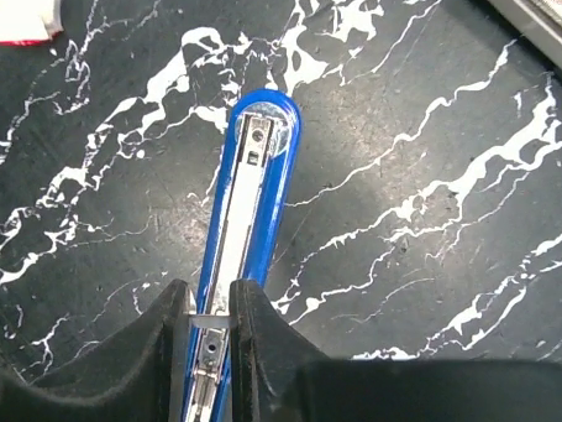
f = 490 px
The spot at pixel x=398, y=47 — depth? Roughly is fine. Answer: Approximately 0.25 m.
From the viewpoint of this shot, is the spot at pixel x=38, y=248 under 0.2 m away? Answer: No.
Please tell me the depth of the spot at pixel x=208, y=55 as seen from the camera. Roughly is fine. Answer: Approximately 0.25 m.
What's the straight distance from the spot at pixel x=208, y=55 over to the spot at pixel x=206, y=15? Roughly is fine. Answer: Approximately 0.02 m.
